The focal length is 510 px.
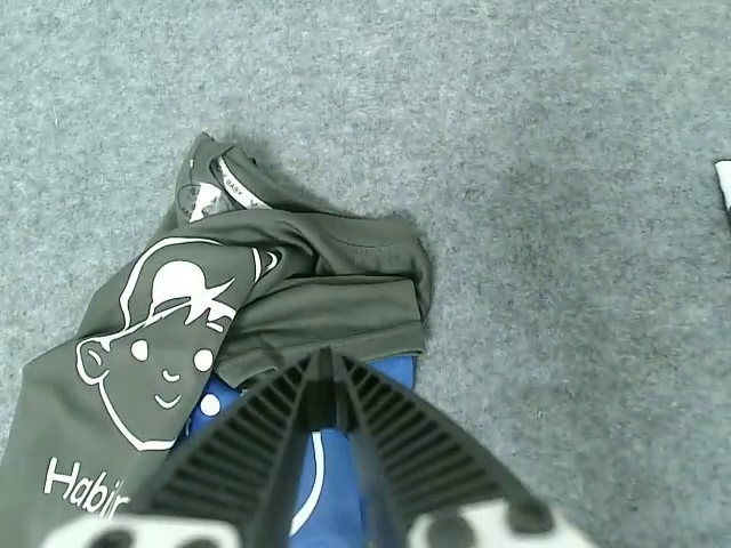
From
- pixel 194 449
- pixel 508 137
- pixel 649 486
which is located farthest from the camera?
pixel 508 137

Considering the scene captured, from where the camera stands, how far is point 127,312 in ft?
1.022

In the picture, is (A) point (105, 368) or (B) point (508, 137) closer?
(A) point (105, 368)

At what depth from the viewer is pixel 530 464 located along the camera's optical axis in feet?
0.946

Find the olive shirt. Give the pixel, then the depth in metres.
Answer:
(321, 287), 0.288 metres

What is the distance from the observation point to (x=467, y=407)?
0.976ft

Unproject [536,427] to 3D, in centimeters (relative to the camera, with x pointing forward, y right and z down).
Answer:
(29.1, 9.7, 8.6)

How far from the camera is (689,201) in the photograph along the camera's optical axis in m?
0.301

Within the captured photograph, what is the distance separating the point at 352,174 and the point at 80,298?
0.196 m

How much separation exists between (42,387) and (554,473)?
29.3 cm

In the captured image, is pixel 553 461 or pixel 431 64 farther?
pixel 431 64

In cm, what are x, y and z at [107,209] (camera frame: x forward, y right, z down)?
(34.8, -17.2, -4.4)

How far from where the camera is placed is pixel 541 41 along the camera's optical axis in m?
0.330

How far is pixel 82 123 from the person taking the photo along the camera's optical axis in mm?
362

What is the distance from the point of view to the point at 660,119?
0.312 metres

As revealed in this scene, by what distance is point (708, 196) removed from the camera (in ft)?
0.985

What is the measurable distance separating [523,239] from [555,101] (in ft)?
0.298

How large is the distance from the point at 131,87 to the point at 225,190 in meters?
0.123
